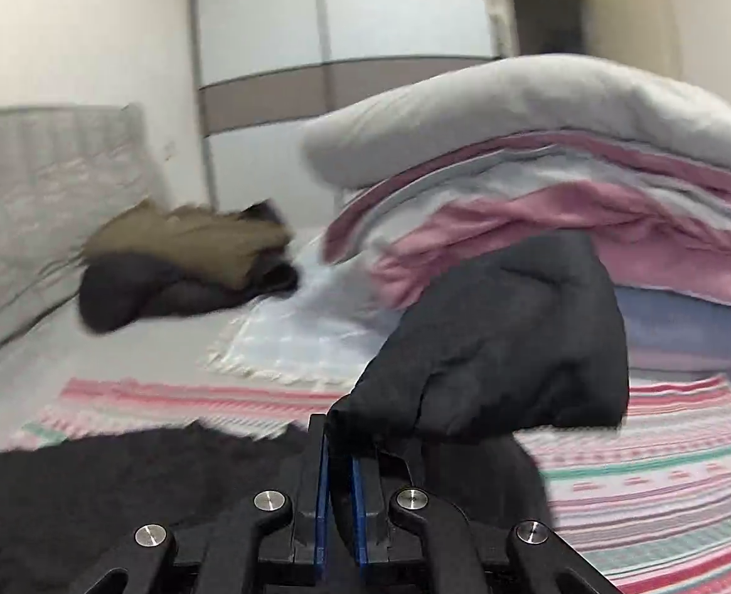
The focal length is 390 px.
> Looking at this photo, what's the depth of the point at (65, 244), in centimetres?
88.4 centimetres
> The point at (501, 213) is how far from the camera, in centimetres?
50.0 centimetres
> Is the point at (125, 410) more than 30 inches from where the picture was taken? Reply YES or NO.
NO
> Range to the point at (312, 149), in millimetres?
585 millimetres
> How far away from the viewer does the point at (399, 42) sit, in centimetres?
181.0 centimetres
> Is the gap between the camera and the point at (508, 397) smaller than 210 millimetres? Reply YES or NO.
YES
